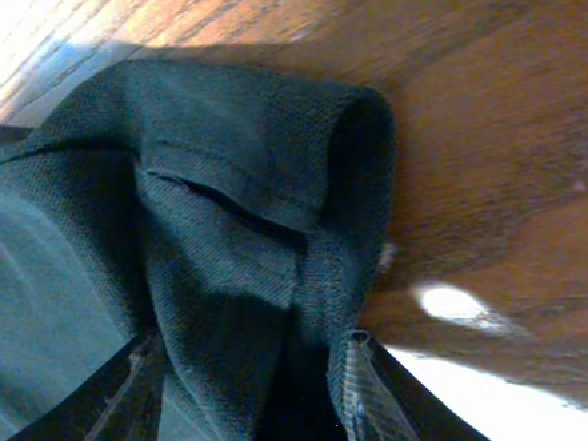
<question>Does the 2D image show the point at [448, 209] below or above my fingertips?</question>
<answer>above</answer>
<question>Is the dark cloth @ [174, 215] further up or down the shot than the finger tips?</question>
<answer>up</answer>
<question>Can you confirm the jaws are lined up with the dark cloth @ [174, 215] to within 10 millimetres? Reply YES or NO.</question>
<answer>NO</answer>
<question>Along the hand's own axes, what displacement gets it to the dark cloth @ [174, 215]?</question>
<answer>19 millimetres left, 24 millimetres up, 25 millimetres forward</answer>
